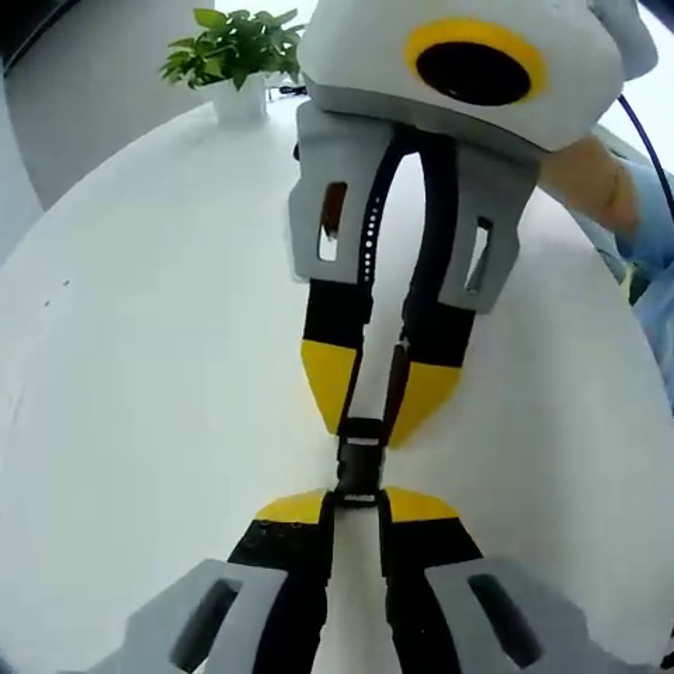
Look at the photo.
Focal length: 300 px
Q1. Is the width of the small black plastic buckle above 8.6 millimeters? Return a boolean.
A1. true

